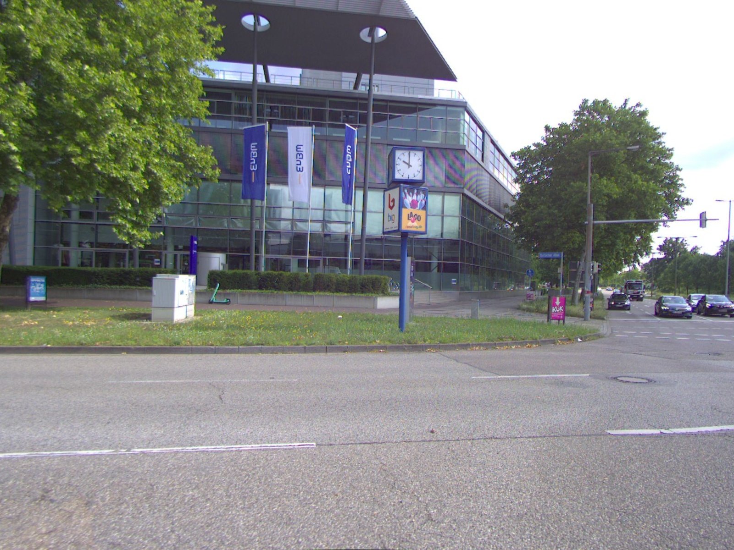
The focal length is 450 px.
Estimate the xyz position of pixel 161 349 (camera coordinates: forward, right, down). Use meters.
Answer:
(10.76, -4.97, 1.71)

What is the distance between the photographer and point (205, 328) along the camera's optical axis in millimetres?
15839

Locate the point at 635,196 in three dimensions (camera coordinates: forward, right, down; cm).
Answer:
(3268, 1908, -538)

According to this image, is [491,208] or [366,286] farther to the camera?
[491,208]

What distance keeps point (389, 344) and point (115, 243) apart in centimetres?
3896

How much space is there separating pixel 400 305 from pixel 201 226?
1960 centimetres

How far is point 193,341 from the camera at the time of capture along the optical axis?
11.9m

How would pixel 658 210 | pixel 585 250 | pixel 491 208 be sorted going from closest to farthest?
1. pixel 658 210
2. pixel 585 250
3. pixel 491 208

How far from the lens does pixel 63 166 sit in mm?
11966

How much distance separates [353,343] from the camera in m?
11.8

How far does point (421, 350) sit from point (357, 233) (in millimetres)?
27707

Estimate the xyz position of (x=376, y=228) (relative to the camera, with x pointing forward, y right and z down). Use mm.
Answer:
(32921, 653, -3293)

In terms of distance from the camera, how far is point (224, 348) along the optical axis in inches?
433

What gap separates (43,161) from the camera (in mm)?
11659

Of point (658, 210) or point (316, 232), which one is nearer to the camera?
point (658, 210)

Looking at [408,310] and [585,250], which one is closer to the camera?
[408,310]

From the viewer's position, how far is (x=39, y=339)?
11.7m

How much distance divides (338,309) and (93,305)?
42.3 feet

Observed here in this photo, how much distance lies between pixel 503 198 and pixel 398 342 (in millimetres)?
45900

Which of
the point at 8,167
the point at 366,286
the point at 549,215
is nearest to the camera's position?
the point at 8,167

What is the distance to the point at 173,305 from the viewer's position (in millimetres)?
24275

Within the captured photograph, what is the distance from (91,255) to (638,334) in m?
38.2

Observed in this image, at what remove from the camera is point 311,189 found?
28.1 meters
